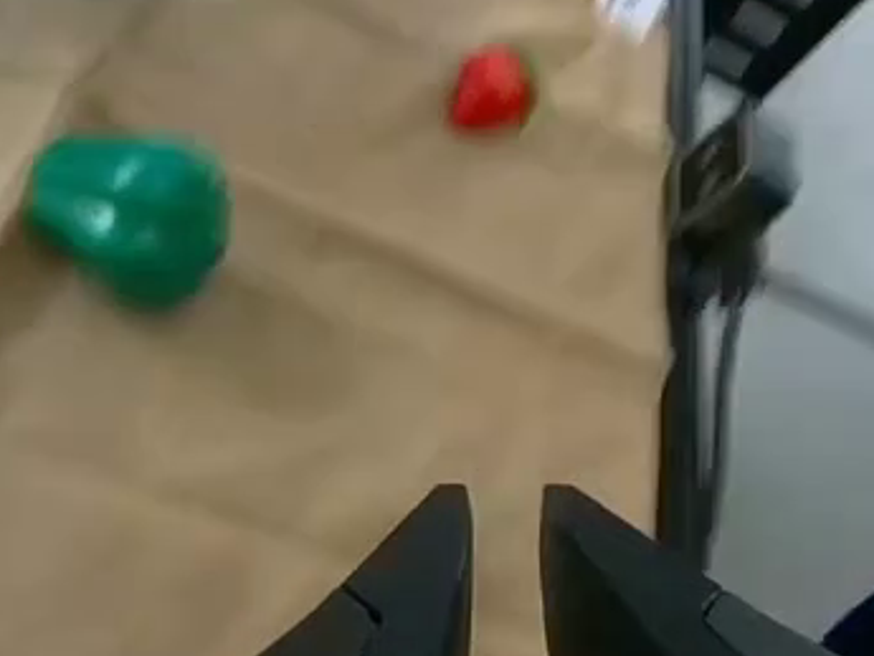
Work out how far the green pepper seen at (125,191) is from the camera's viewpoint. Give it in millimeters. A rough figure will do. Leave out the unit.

221

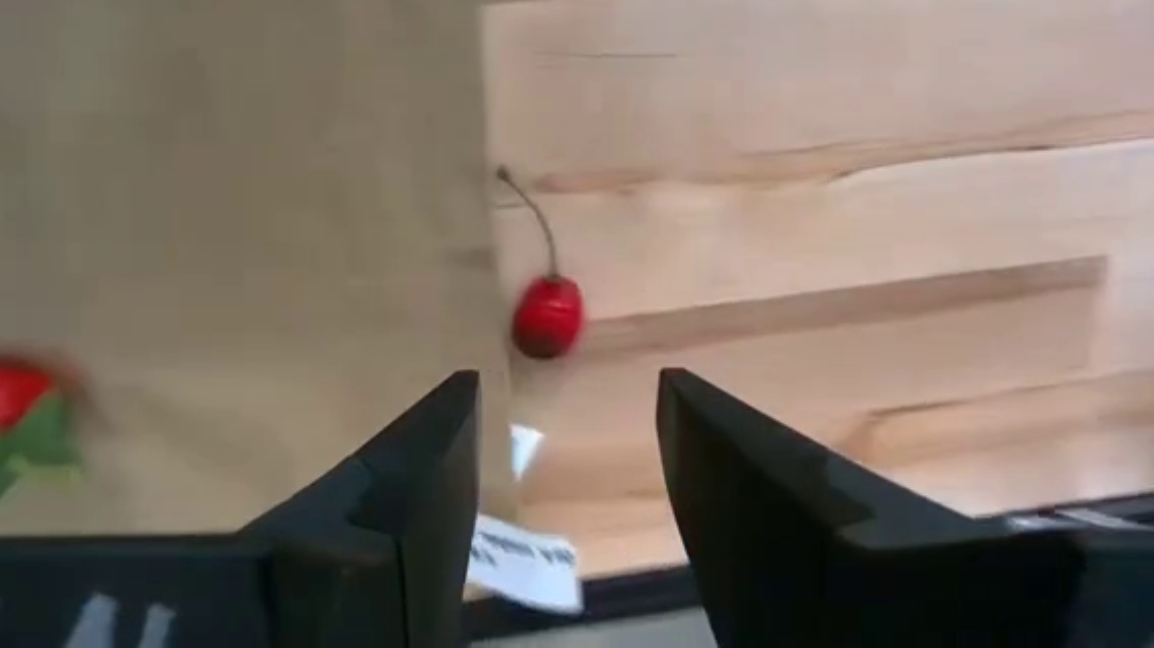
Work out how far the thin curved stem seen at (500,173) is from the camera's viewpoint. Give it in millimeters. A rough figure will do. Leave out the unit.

178

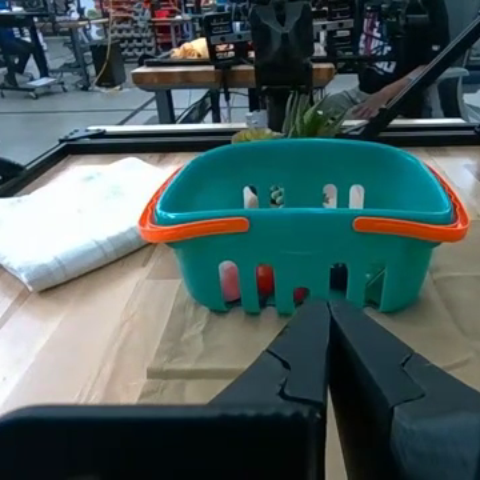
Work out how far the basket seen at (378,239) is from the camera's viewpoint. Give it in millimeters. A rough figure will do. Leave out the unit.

283

